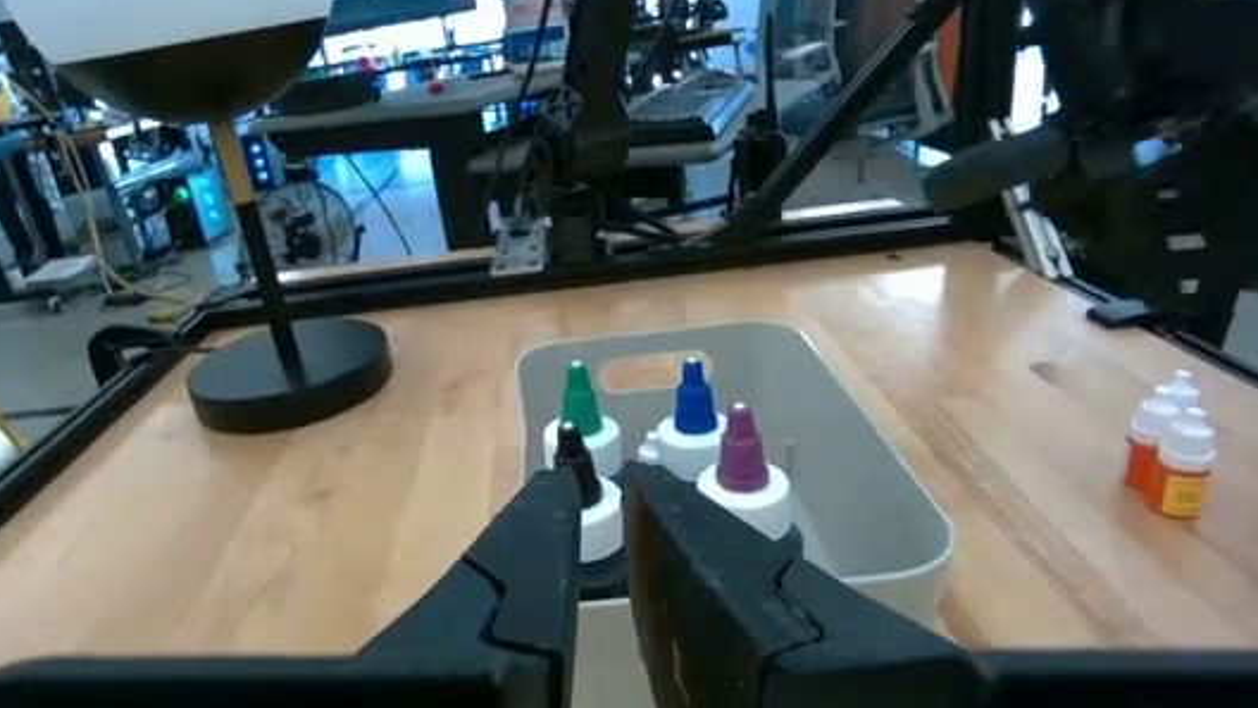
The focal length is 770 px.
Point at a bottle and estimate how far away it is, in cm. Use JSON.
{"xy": [1185, 458], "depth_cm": 33.2}
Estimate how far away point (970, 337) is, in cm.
53.7
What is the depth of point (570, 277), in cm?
73.9
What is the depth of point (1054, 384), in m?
0.462
